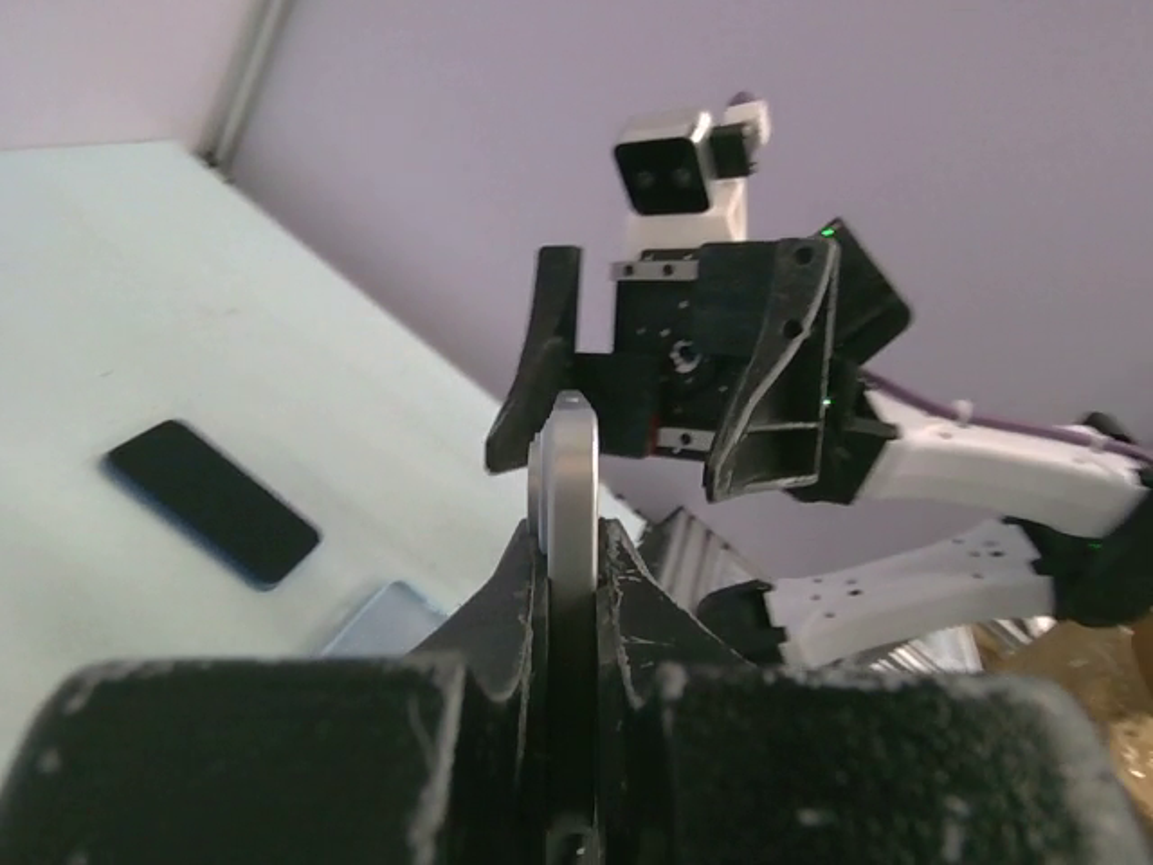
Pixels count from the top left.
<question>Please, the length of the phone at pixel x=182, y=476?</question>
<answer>145 mm.</answer>
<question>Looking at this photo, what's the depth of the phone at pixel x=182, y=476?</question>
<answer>503 mm.</answer>
